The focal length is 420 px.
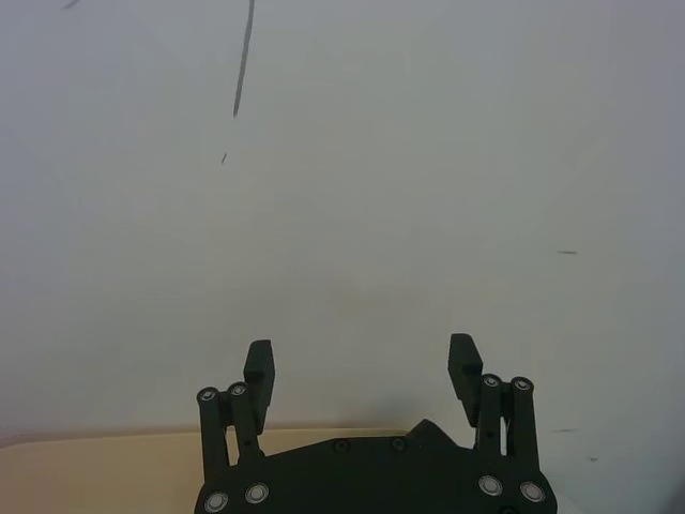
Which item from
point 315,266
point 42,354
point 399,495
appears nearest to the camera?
point 399,495

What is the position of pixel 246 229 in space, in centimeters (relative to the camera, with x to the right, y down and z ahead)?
(-5.6, -1.6, 24.3)

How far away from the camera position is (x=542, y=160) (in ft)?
0.731

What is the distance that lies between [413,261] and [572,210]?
0.094m

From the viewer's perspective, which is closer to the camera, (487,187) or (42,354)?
(487,187)

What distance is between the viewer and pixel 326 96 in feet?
0.674

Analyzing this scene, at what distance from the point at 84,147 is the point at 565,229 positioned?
268 mm

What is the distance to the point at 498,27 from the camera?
0.195 m

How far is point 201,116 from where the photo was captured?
20.8 centimetres

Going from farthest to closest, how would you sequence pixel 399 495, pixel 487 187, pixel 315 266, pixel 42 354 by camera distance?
1. pixel 42 354
2. pixel 315 266
3. pixel 487 187
4. pixel 399 495

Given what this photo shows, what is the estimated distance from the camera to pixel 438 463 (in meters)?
0.106

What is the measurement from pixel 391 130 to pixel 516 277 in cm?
12.3

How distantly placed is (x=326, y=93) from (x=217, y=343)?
0.177 m

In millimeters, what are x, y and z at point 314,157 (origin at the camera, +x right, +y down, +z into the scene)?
(-16, -53, 225)

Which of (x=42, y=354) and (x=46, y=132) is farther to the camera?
(x=42, y=354)

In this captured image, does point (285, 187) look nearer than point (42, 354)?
Yes

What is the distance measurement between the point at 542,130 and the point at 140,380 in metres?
0.301

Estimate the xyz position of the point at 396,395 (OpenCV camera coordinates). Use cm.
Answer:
(3.9, 10.4, 31.6)

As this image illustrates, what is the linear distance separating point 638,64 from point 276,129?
0.179 meters

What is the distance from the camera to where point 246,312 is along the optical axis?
10.72 inches

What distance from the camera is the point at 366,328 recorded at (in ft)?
0.925

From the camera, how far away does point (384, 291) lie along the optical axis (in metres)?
0.267

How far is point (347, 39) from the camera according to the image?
0.635ft
